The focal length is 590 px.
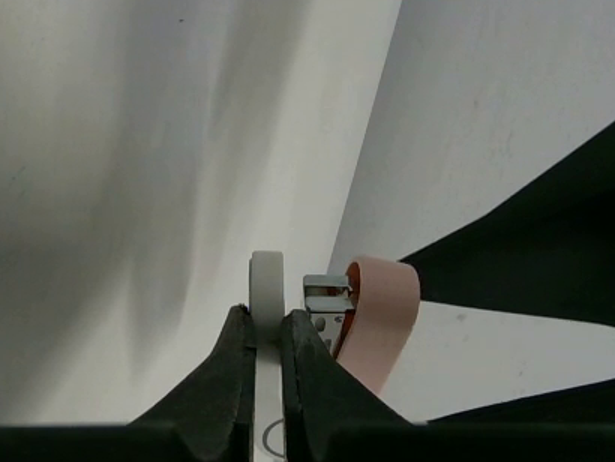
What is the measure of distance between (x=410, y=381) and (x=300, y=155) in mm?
376

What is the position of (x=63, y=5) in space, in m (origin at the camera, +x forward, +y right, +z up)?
(0.099, -0.042, 0.039)

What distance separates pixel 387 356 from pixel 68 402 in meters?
0.082

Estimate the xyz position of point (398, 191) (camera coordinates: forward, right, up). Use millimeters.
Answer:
(588, 89, 39)

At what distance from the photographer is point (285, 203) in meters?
0.304

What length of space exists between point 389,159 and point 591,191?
0.432 metres

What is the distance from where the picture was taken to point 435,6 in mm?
560

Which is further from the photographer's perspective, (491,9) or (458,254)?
(491,9)

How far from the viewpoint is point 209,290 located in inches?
8.75

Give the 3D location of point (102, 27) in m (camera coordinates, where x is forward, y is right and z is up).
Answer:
(0.111, -0.039, 0.039)

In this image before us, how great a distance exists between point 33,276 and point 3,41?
0.149ft

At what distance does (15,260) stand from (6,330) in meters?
0.014

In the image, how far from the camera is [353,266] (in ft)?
0.528

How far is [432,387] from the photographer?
607 mm

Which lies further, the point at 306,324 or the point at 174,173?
the point at 174,173

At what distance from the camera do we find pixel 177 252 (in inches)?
7.10

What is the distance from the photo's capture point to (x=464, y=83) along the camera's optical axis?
56.5cm

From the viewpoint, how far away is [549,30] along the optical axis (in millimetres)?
546

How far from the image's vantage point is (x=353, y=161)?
1.628 feet

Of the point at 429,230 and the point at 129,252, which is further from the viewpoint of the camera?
the point at 429,230

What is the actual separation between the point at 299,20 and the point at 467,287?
12.6 centimetres

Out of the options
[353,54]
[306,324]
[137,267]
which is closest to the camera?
[306,324]

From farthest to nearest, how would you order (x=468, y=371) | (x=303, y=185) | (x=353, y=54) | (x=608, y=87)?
(x=468, y=371), (x=608, y=87), (x=353, y=54), (x=303, y=185)
